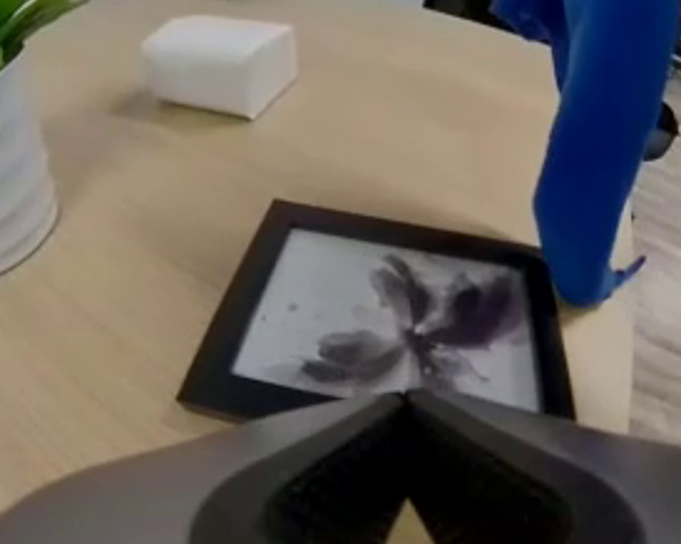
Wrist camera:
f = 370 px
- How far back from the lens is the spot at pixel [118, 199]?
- About 8.5 inches.
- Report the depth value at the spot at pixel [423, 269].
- About 7.2 inches.
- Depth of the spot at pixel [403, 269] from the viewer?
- Close to 7.2 inches.
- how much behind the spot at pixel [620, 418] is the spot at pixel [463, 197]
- By about 3.5 inches.
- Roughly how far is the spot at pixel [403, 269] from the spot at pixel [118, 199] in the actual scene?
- Around 7.0 inches.
